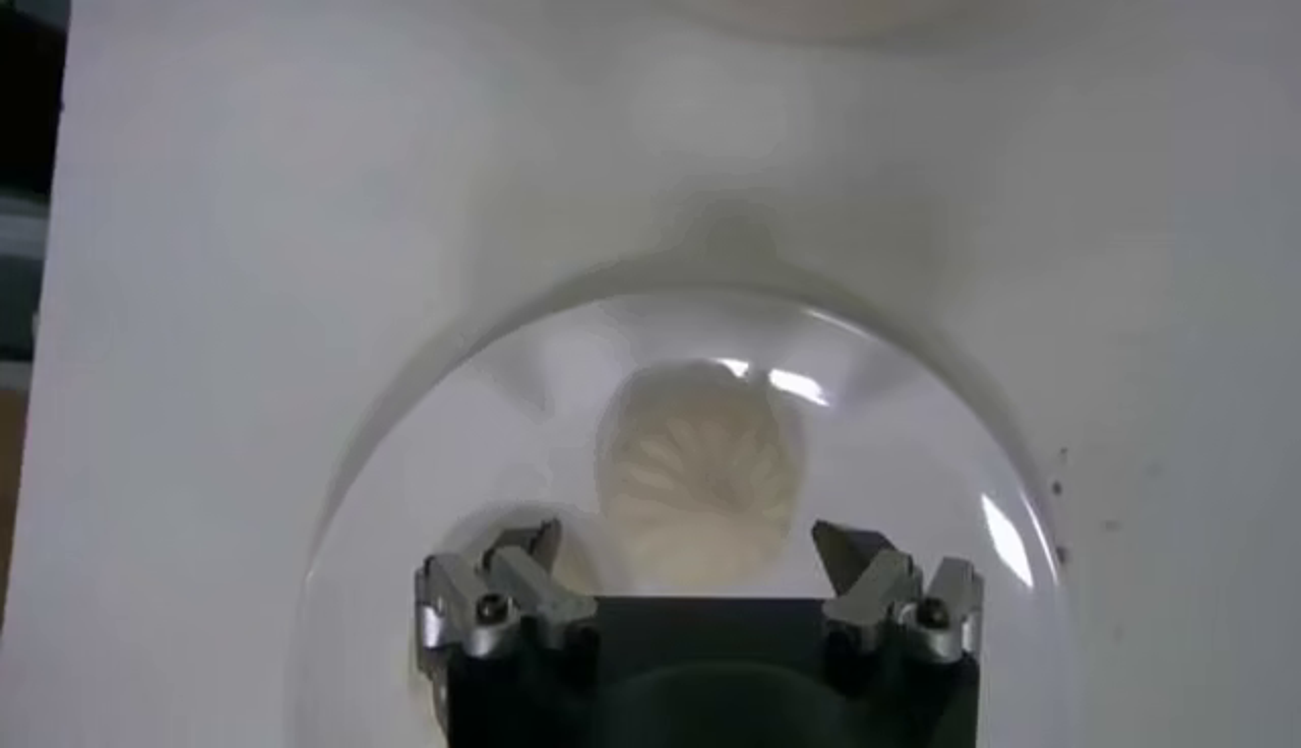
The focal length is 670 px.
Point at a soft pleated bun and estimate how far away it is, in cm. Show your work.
Position in the image: (692, 472)
Edges: (700, 360), (700, 584)
Size in the image = 584 - 360 = 224 px
Real size ≈ 9.6 cm
Depth = focal length * real size / size in the image = 670 * 9.6 / 224 = 28.7 cm
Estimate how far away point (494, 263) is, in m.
0.289
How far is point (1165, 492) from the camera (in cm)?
30.8
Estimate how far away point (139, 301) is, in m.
0.279
